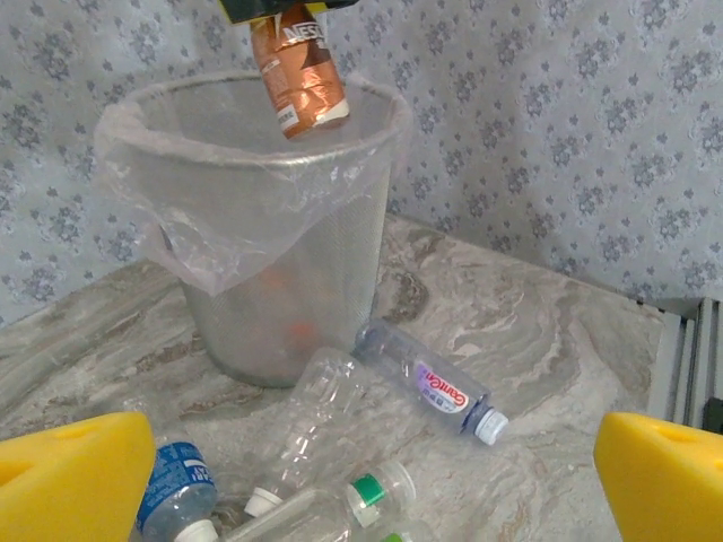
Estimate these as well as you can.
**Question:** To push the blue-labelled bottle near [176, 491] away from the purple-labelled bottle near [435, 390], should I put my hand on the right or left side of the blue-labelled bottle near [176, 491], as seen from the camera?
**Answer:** Right.

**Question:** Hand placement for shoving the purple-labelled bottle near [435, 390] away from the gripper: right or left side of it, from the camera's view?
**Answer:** Left.

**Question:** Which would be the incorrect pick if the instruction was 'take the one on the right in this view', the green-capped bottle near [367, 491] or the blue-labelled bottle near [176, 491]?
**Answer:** The blue-labelled bottle.

